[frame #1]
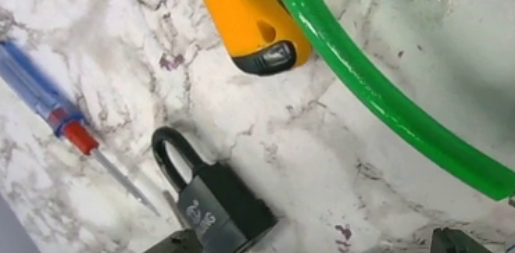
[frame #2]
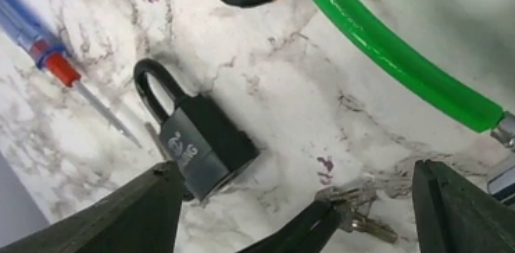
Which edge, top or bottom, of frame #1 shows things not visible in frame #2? top
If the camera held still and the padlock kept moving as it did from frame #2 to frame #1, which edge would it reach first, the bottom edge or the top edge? the bottom edge
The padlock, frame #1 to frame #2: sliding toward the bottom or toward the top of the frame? toward the top
